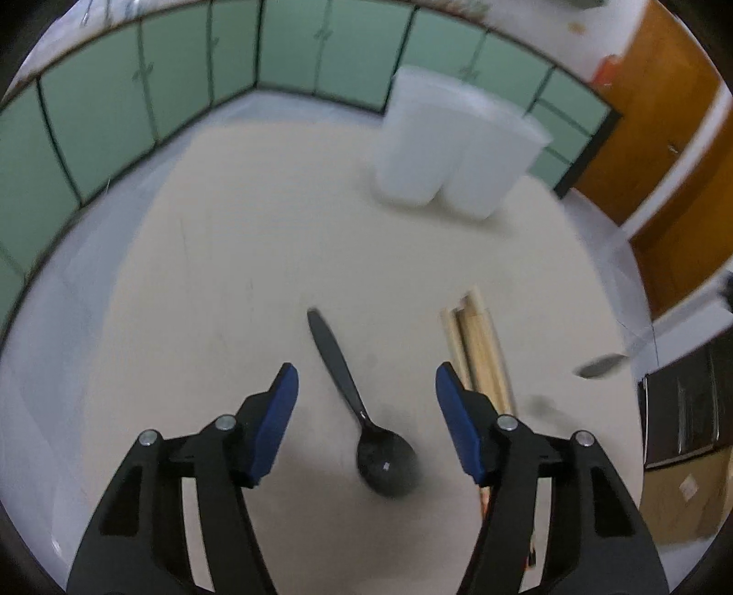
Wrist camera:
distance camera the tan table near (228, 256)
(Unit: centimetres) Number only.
21.4
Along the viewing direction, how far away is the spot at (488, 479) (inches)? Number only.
2.5
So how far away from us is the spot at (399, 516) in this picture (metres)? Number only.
0.145
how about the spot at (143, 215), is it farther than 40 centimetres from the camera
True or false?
true
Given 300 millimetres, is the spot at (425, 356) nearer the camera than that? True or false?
true
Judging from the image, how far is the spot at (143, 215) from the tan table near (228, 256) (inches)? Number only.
38.8
